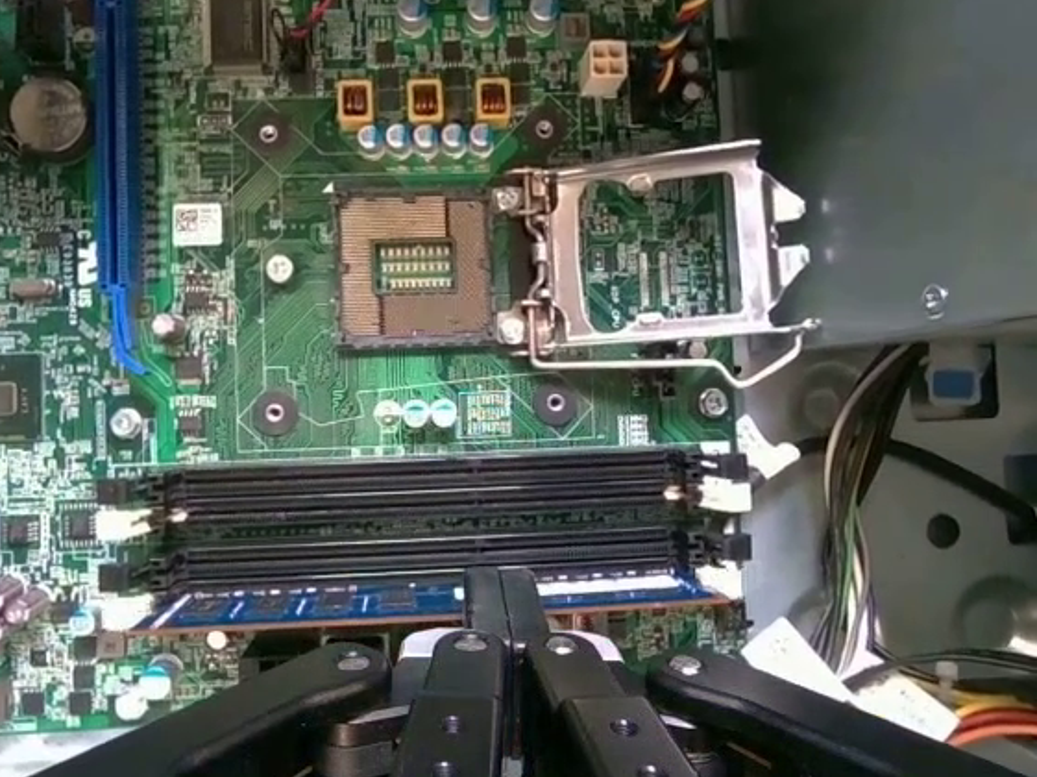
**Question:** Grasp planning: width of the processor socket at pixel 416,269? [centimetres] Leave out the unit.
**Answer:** 4.0

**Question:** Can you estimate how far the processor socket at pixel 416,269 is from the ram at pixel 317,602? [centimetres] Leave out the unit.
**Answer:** 8.9

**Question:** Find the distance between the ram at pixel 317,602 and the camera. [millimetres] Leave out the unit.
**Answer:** 178

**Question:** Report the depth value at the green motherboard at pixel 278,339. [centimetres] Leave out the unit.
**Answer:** 19.5

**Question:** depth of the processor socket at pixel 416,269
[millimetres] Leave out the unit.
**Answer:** 197

